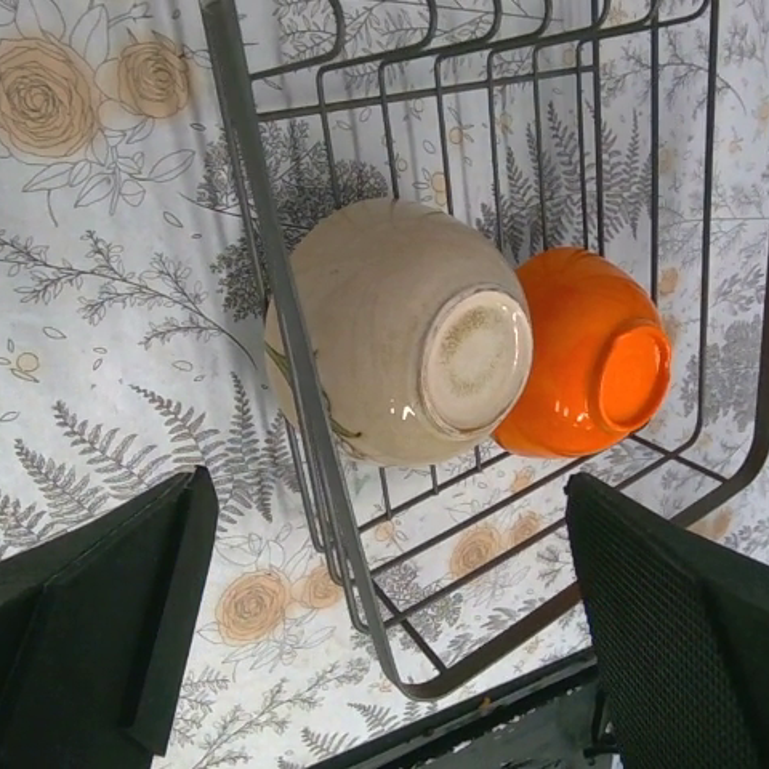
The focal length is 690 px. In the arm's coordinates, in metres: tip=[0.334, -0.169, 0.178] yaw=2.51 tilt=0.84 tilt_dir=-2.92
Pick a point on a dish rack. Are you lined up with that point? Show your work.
Dish rack: pixel (564, 44)
Spot straight below the gripper: (148, 345)
Error right in the picture ≈ 0.230 m
Error up in the picture ≈ 0.137 m
Picture right, in the arm's axes = (cos(yaw), sin(yaw)) = (cos(2.51), sin(2.51)) = (-0.807, 0.590)
Picture up, in the arm's axes = (-sin(yaw), cos(yaw)) = (-0.590, -0.807)
Move = error right × picture right + error up × picture up = 0.230 × (-0.807, 0.590) + 0.137 × (-0.590, -0.807) = (-0.266, 0.025) m
New position = tip + move = (0.334, -0.169) + (-0.266, 0.025) = (0.068, -0.144) m
Distance to move = √((-0.266)² + 0.025²) = 0.267 m
Lined up (within 0.02 m)? 0.267 ≥ 0.02, so no
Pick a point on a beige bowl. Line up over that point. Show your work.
Beige bowl: pixel (409, 287)
Spot straight below the gripper: (148, 345)
Error right in the picture ≈ 0.068 m
Error up in the picture ≈ 0.027 m
Picture right, in the arm's axes = (cos(yaw), sin(yaw)) = (cos(2.51), sin(2.51)) = (-0.807, 0.590)
Picture up, in the arm's axes = (-sin(yaw), cos(yaw)) = (-0.590, -0.807)
Move = error right × picture right + error up × picture up = 0.068 × (-0.807, 0.590) + 0.027 × (-0.590, -0.807) = (-0.071, 0.018) m
New position = tip + move = (0.334, -0.169) + (-0.071, 0.018) = (0.263, -0.151) m
Distance to move = √((-0.071)² + 0.018²) = 0.073 m
Lined up before moving (within 0.02 m)? 0.073 ≥ 0.02, so no
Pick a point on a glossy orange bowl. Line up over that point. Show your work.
Glossy orange bowl: pixel (598, 383)
Spot straight below the gripper: (148, 345)
Error right in the picture ≈ 0.183 m
Error up in the picture ≈ -0.027 m
Picture right, in the arm's axes = (cos(yaw), sin(yaw)) = (cos(2.51), sin(2.51)) = (-0.807, 0.590)
Picture up, in the arm's axes = (-sin(yaw), cos(yaw)) = (-0.590, -0.807)
Move = error right × picture right + error up × picture up = 0.183 × (-0.807, 0.590) + (-0.027) × (-0.590, -0.807) = (-0.132, 0.130) m
New position = tip + move = (0.334, -0.169) + (-0.132, 0.130) = (0.202, -0.039) m
Distance to move = √((-0.132)² + 0.130²) = 0.185 m
Lined up before moving (within 0.02 m)? 0.185 ≥ 0.02, so no
